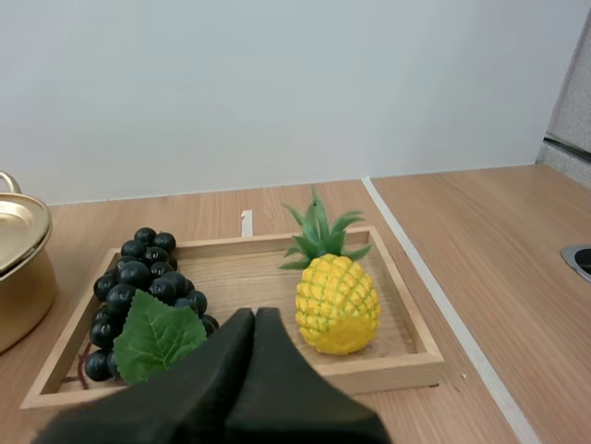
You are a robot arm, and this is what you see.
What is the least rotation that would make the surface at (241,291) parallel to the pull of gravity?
About 89°.
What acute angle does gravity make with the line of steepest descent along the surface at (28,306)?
About 12°.
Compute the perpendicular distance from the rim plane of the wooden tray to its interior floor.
About 16 mm.
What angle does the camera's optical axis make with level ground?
About 33°.
